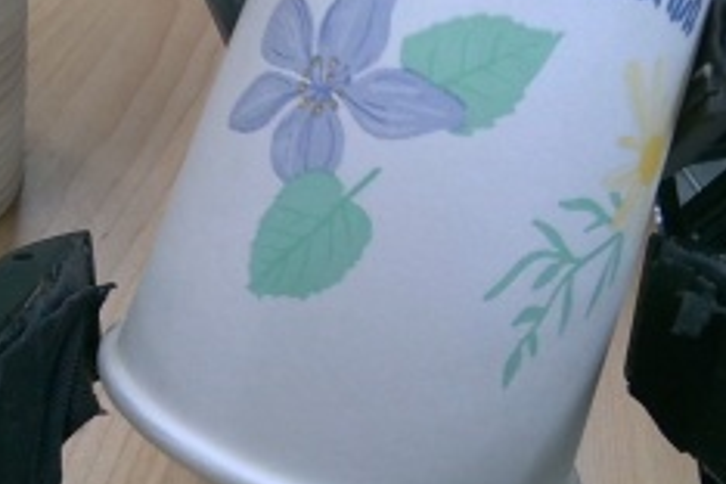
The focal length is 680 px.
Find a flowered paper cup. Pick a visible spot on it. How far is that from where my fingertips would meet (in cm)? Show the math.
Where the fingertips would meet: pixel (357, 272), depth ≈ 11.2 cm
Flowered paper cup: pixel (355, 349), depth ≈ 7.0 cm
Forward = object depth - fingertip depth = 7.0 - 11.2 = -4.2 cm
Right of the fingertips ≈ -0.4 cm
Down from the fingertips ≈ 0.7 cm
Straight-line distance = √(forward² + right² + down²) = √((-4.2)² + (-0.4)² + 0.7²) = 4.3 cm
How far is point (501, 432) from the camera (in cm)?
7.2
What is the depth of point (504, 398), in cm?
7.1
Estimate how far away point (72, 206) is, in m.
0.22
